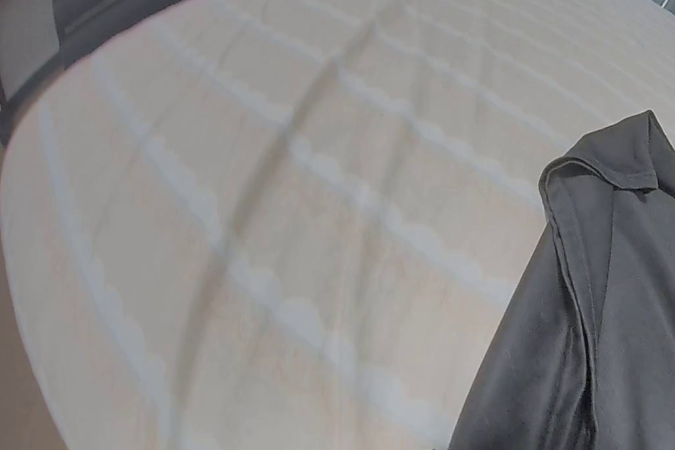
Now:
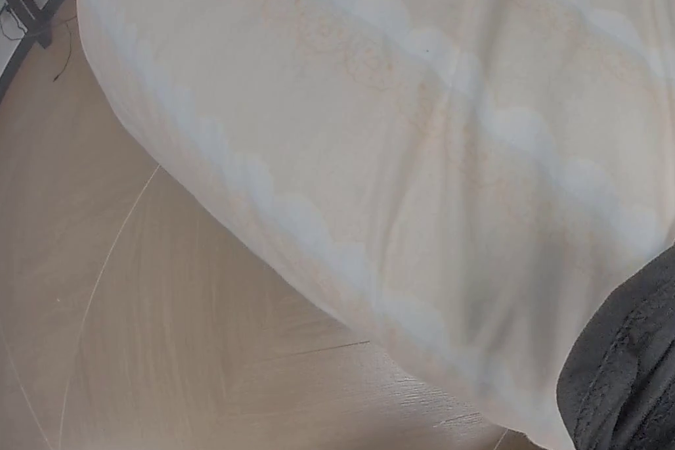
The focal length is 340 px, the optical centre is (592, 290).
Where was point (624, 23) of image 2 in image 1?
[304, 313]
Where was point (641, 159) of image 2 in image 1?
out of view
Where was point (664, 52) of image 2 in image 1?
[342, 335]
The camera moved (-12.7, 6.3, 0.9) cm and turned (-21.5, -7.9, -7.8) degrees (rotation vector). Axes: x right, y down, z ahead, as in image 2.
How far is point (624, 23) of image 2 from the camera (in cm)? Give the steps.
Match in image 1: (304, 313)
Lens distortion: too large to triangulate
Depth ≈ 12.9 cm
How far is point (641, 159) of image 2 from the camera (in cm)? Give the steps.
Match in image 1: out of view, so can't triangulate
Depth ≈ 12.4 cm
